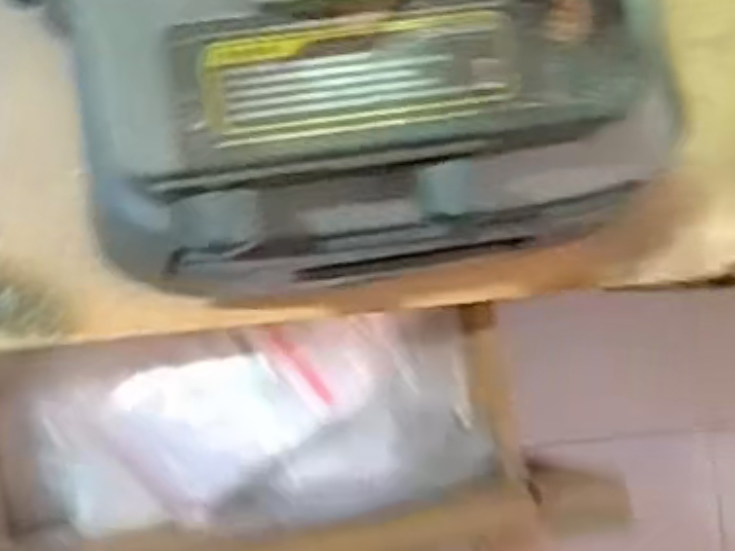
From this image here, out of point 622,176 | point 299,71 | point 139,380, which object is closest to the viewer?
point 299,71

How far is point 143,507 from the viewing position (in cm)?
57.2

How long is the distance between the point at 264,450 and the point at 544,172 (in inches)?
8.78

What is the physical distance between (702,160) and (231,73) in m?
0.28

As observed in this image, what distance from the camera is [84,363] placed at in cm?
54.9

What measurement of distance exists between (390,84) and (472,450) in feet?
0.85

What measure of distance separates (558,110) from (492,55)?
0.103ft

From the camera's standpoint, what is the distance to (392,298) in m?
0.49

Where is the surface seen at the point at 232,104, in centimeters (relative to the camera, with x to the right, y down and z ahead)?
(-4.4, -5.5, 34.5)

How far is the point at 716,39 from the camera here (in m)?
0.53

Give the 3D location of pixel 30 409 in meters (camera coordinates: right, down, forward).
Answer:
(-0.176, 0.070, 0.555)

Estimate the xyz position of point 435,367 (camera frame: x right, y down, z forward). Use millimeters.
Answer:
(35, 48, 583)

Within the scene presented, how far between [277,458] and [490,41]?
0.27m

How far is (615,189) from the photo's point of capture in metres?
0.44

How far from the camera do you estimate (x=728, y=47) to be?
1.740ft

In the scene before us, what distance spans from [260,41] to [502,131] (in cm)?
8.9

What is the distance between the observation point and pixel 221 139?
1.135 feet

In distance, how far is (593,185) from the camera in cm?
42.8

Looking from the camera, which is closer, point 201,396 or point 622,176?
point 622,176

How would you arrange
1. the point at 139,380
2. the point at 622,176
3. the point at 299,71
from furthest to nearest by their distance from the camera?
the point at 139,380, the point at 622,176, the point at 299,71

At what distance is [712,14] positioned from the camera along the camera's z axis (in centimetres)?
53.1

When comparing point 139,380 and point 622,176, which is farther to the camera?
point 139,380
